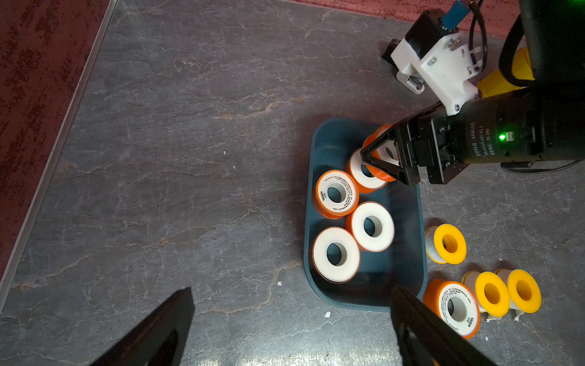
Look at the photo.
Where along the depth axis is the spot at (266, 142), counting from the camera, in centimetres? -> 36.0 centimetres
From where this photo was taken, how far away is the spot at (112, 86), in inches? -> 13.8 inches
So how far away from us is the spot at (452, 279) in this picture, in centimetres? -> 33.7 centimetres
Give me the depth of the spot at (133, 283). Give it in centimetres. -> 27.2 centimetres
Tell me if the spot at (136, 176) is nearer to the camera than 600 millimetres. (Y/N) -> Y
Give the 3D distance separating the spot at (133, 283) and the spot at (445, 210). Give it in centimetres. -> 50.6 centimetres
